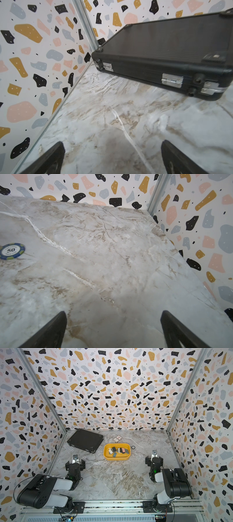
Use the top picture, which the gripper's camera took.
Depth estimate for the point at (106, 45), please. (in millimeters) 309
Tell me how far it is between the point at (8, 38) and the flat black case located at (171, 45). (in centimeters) 37.8
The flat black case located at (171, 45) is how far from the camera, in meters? 0.205
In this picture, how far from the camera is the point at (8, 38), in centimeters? 23.4
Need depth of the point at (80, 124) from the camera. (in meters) 0.211
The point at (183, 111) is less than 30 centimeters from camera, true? Yes.
